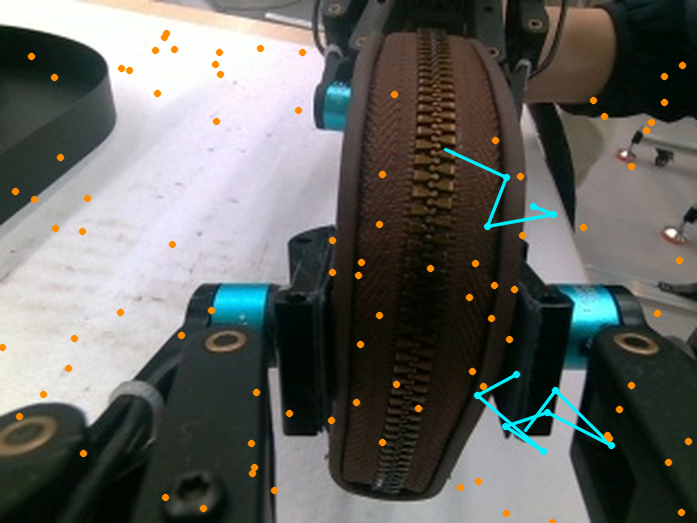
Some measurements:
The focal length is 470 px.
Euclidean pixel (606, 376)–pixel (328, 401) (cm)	5
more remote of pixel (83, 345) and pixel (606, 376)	pixel (83, 345)
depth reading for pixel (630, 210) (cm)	161
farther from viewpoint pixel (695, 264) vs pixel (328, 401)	pixel (695, 264)
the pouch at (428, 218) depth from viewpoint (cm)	7
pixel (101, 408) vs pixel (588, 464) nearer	pixel (588, 464)
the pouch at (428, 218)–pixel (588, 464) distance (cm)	5
